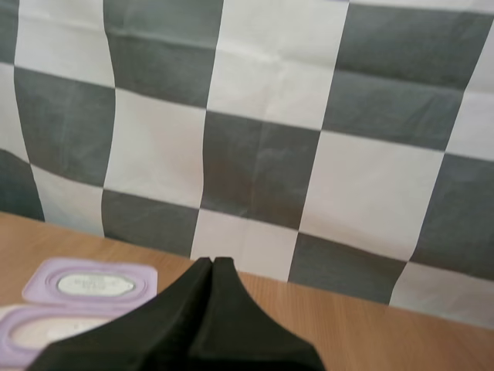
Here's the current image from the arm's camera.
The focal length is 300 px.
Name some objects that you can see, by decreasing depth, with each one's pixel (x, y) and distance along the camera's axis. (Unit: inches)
1. black white checkered cloth: [347, 148], 15.4 in
2. purple plastic case: [75, 287], 10.7 in

